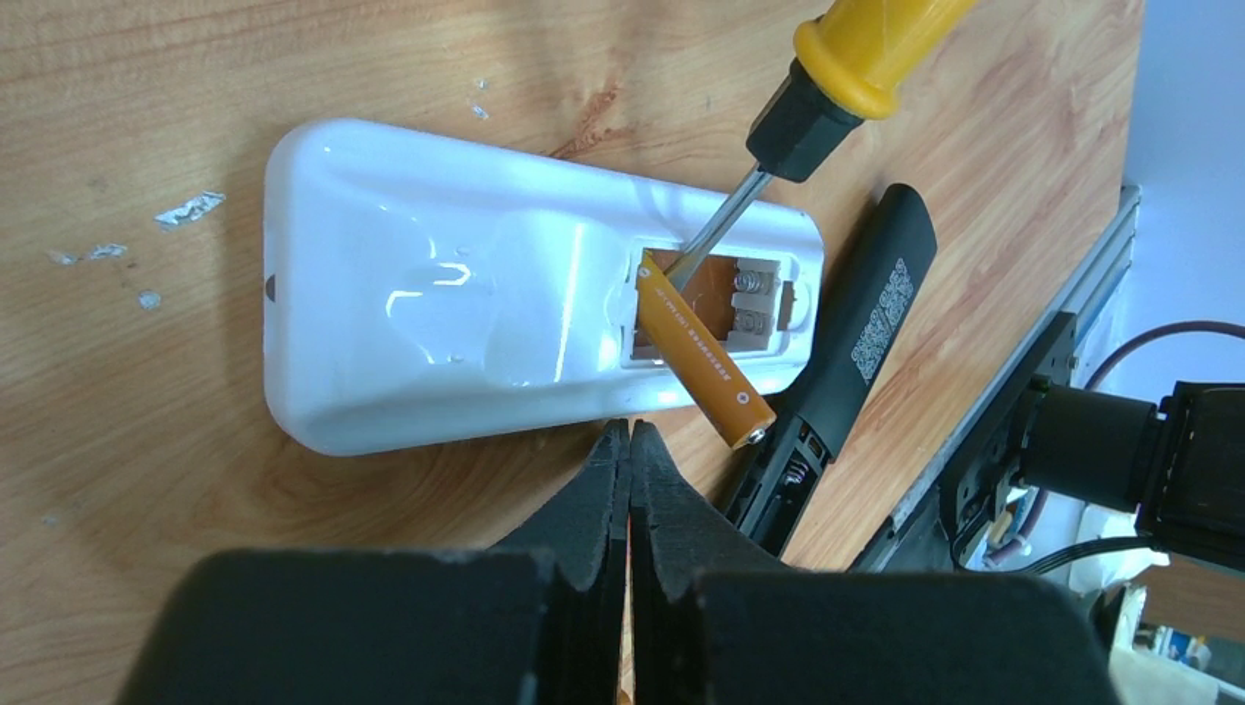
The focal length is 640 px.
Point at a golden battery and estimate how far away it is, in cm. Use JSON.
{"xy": [737, 410], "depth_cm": 11.3}
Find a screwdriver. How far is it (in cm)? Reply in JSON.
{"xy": [866, 43], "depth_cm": 9.0}
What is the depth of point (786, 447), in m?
0.186
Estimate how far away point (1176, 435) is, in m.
0.318
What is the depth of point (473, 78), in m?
0.111
